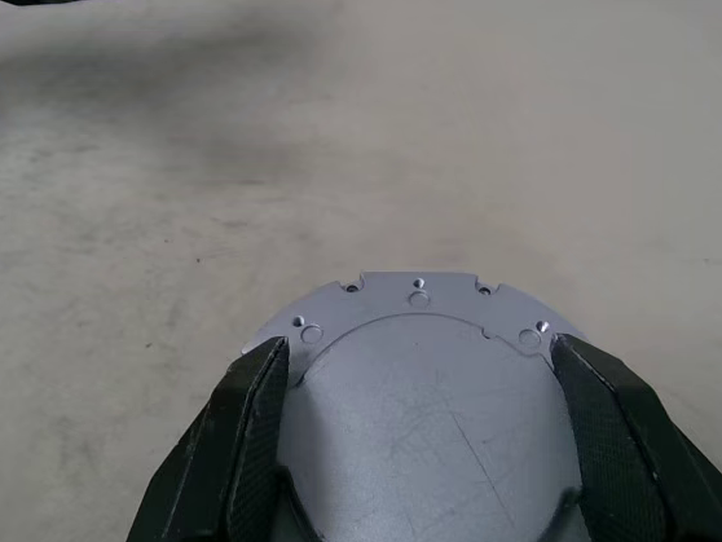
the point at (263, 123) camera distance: 0.197 metres
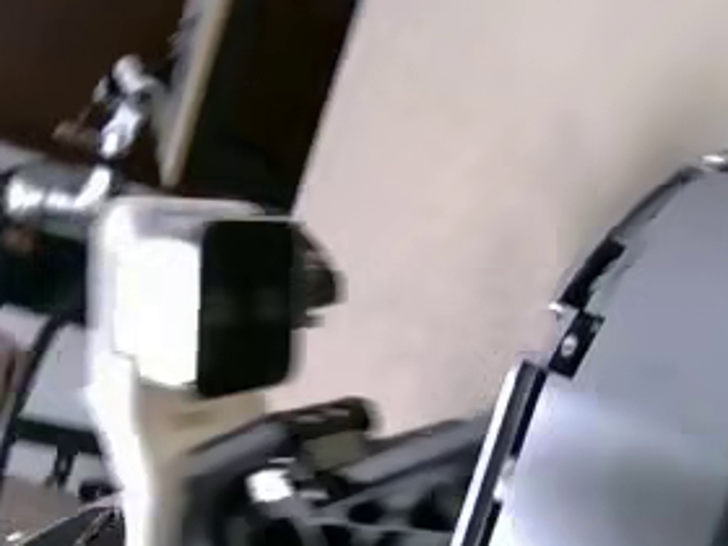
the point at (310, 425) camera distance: 0.212 metres
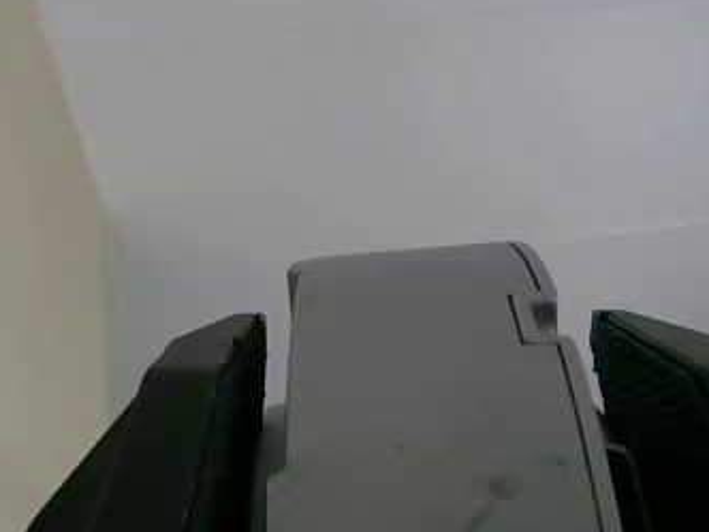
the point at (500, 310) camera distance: 0.087 metres
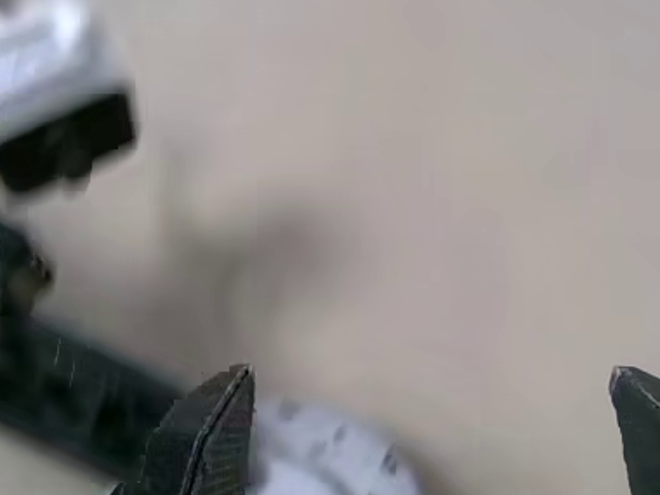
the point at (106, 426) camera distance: 0.152 metres
